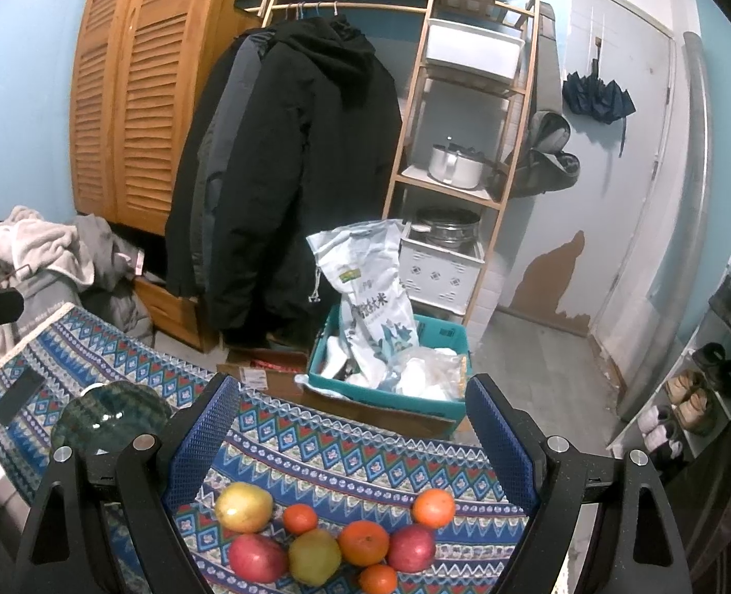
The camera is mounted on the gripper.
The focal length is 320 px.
Prompt: Would you say the spot at (279, 116) is behind the plate at (108, 416), depth-wise, from the camera's view? Answer yes or no.
Response: yes

Prompt: Depth ordering question: the spot at (514, 535) in front of the teal crate at (392, 398) relative to the camera? Answer yes or no.
Response: yes

Prompt: I'm wondering how far the plate at (108, 416) is from the teal crate at (392, 398). Report lengths in centimeters. No need to be exact. Use a full sentence.
Response: Taking depth into account, the teal crate at (392, 398) and the plate at (108, 416) are 54 cm apart.

Prompt: How far is it from the spot at (514, 535) over to the spot at (117, 91) in centimeters? No need to be exact. Use a full sentence.
Response: Measured in 3D, the distance from the spot at (514, 535) to the spot at (117, 91) is 146 cm.

Prompt: Along the viewing direction, how far away is the spot at (544, 314) in centimeters? No need to be exact. Use a full sentence.
Response: The picture puts the spot at (544, 314) at a depth of 165 cm.

Prompt: Next, the distance between the spot at (78, 287) and the spot at (441, 204). Report lengths in centimeters. No need to be exact. Use a full sentence.
Response: The distance of the spot at (78, 287) from the spot at (441, 204) is about 113 cm.

Prompt: depth from camera for the spot at (119, 127)
Report lengths in centimeters. No need to be exact. Use a full sentence.
Response: The distance from the camera to the spot at (119, 127) is 67 cm.

